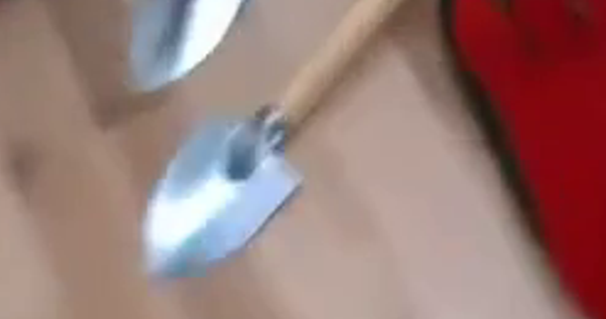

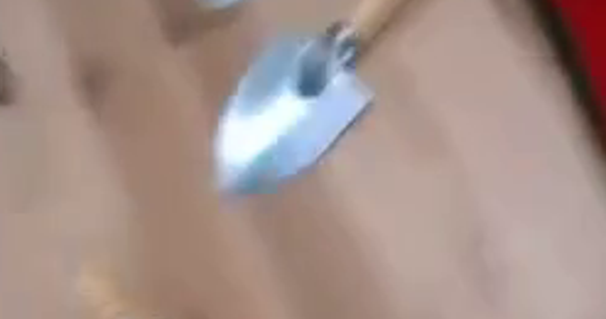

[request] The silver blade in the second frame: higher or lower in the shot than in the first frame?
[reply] Higher
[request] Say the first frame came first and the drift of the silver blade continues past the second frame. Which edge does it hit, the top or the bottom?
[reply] The top
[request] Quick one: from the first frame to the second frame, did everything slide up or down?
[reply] Up
